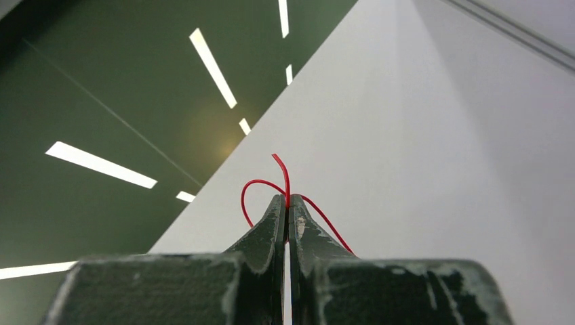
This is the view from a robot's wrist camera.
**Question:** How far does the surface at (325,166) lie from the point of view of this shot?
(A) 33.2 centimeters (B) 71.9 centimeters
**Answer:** B

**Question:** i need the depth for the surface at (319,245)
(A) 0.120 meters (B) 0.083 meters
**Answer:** B

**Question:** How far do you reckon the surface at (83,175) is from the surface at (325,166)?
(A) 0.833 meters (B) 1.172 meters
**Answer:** A

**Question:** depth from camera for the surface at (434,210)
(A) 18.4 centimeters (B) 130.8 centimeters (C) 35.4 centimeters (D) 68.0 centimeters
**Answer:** D

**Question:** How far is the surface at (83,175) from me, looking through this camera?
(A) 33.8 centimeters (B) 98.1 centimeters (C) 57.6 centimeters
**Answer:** B

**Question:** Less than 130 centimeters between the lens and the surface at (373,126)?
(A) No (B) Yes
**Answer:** B

